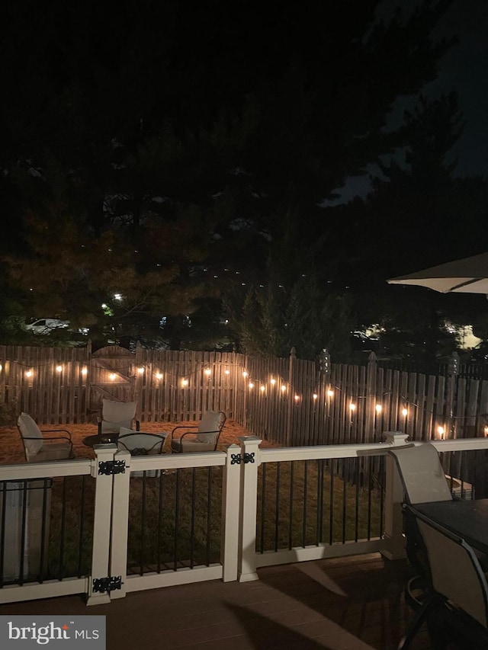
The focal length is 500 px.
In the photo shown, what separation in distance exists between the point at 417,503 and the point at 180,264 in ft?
34.3

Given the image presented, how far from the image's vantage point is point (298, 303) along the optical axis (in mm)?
10945

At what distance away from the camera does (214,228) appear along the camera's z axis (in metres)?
13.8

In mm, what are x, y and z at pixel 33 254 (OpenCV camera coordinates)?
(-4991, -1661, 11742)

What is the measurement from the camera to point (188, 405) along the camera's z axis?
41.0 ft

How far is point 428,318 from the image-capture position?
656 inches

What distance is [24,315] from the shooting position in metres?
12.7

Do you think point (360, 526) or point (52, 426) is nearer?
point (360, 526)

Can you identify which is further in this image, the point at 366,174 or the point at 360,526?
the point at 366,174

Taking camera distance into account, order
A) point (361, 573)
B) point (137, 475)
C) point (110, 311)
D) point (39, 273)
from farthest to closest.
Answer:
1. point (110, 311)
2. point (39, 273)
3. point (137, 475)
4. point (361, 573)

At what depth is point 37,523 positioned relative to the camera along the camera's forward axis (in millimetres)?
4207

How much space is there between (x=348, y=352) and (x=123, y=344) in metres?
6.72

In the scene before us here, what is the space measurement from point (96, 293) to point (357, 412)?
25.3 feet

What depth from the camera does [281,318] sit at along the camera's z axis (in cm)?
1131

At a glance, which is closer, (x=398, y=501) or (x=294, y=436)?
(x=398, y=501)

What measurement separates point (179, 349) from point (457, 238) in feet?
29.5

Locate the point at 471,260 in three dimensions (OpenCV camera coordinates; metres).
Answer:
(1.92, -0.54, 4.18)

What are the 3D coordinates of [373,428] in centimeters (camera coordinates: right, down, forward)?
(187, 150, 719)

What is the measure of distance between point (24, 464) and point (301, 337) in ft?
26.7

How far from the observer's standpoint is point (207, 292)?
13367 mm

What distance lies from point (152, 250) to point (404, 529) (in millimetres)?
10125

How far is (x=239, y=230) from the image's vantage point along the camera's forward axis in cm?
1459

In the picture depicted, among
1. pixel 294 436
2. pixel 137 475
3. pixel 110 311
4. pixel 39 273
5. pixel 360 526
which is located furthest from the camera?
pixel 110 311
